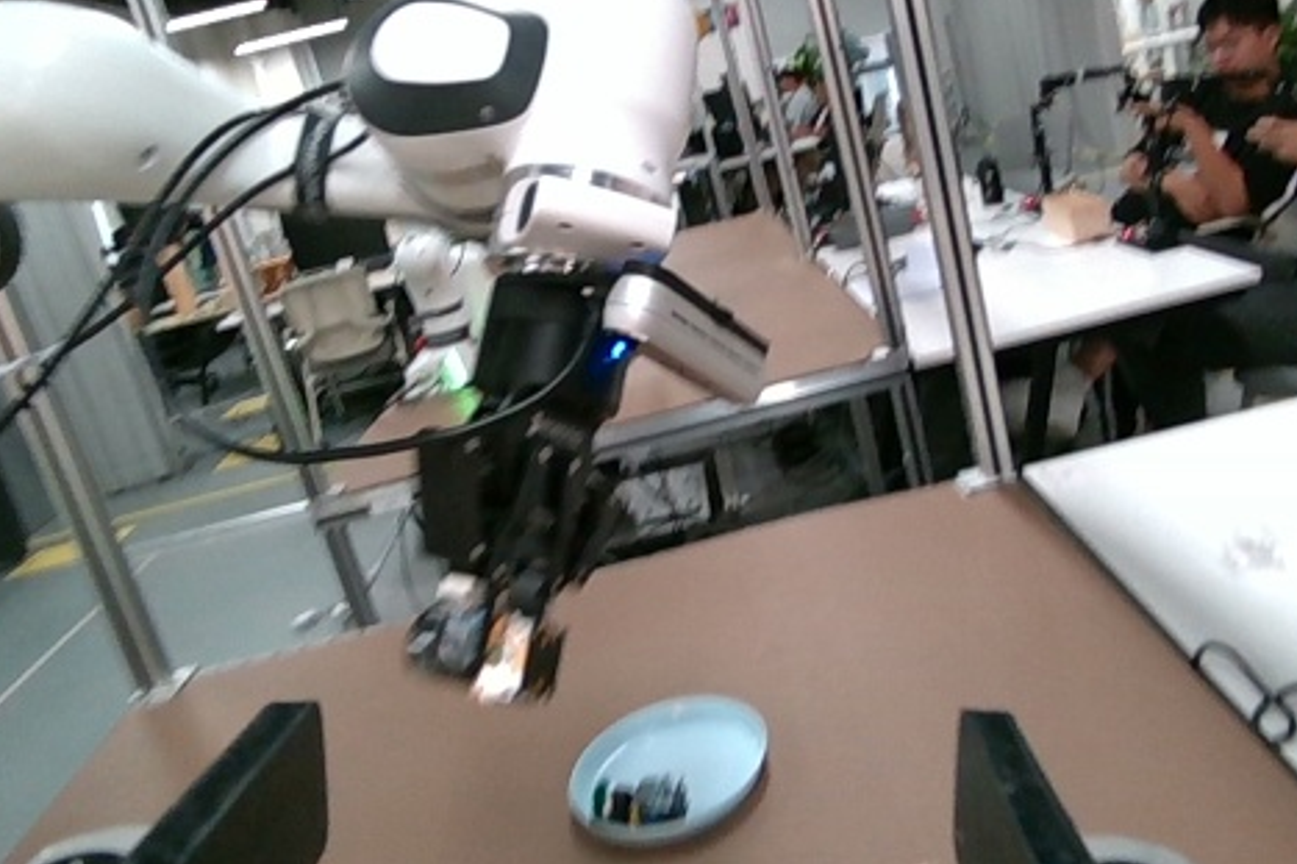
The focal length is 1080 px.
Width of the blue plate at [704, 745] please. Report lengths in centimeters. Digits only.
18.5

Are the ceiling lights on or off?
On

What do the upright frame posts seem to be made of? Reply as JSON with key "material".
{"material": "metal"}

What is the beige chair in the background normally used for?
Sitting on

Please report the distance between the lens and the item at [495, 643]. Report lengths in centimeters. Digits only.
51.2

